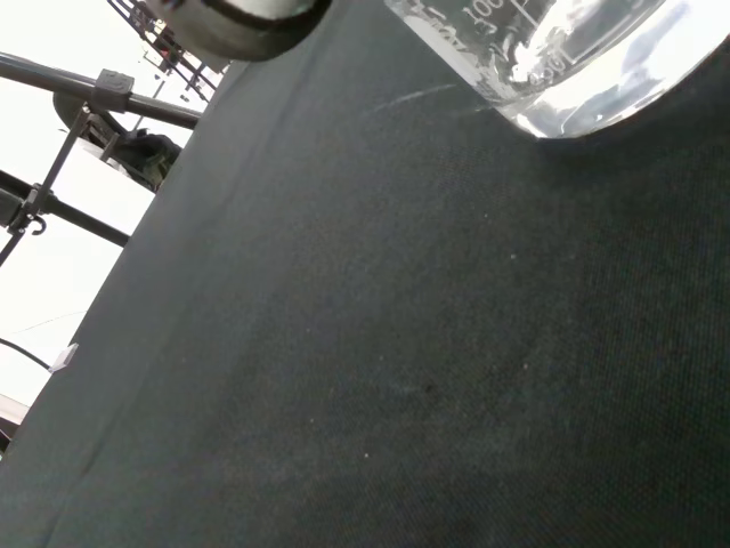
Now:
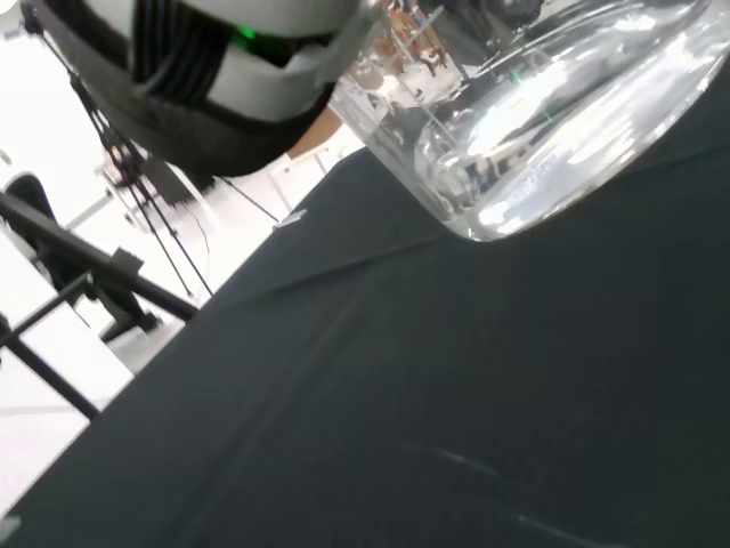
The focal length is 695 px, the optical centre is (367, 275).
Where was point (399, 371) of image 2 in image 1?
[361, 56]
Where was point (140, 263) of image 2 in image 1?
[130, 79]
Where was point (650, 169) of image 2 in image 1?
out of view
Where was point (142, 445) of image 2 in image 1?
[158, 241]
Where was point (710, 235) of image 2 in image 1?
out of view
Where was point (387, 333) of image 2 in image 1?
[351, 31]
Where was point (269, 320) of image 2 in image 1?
[254, 85]
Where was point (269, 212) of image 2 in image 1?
hidden
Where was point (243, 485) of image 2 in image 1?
[231, 228]
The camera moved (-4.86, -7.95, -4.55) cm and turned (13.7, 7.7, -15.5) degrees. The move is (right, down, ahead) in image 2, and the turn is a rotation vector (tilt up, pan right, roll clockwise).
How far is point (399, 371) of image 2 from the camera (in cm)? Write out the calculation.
Same point in image 1: (361, 56)
Lens distortion: small
With the camera's turn undone = (361, 56) rotated by (-13.7, -7.7, 15.5) degrees = (305, 220)
Disparity in y = 220 − 371 = -151 px
Pixels from centre = 220 − 275 = -55 px
Depth = (focal length × move down − pixels from centre × move ahead) / disparity = (695 × (-7.95) − (-55) × (-4.55)) / (-151) = (-5525.25 − 250.25) / (-151) = -5775.5 / (-151) = 38.2 cm
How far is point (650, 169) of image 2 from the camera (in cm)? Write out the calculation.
Same point in image 1: out of view, so can't triangulate
Depth ≈ 41.9 cm
